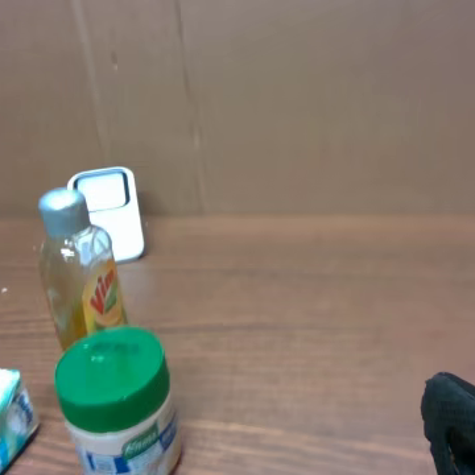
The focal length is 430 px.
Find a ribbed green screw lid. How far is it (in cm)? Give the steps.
Position in the image: (112, 376)
Edges: (57, 394), (165, 367)
Span in pixels = sqrt((165 - 57)^2 + (394 - 367)^2) = 111 px
Real span ≈ 6.1 cm
Depth = focal length * real span / span in pixels = 430 * 6.1 / 111 = 23.6 cm
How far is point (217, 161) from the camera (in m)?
0.612
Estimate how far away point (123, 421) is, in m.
0.232
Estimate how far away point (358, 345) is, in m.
0.366
